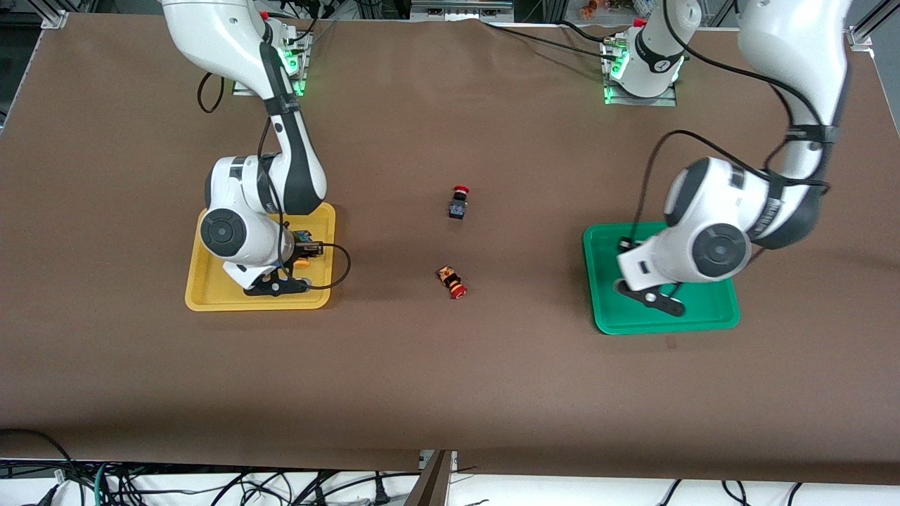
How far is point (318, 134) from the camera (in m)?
1.21
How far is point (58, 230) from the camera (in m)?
1.13
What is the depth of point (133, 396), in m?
1.00
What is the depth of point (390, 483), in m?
0.95
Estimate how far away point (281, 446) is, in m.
0.97
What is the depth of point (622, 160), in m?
1.19
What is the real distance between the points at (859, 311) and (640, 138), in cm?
64.4
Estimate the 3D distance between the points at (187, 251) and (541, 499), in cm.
97.2
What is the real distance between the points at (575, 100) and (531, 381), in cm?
75.3
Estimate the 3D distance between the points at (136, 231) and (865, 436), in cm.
172.4
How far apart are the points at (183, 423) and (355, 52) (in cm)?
103.0
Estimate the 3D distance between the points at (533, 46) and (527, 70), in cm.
9.4
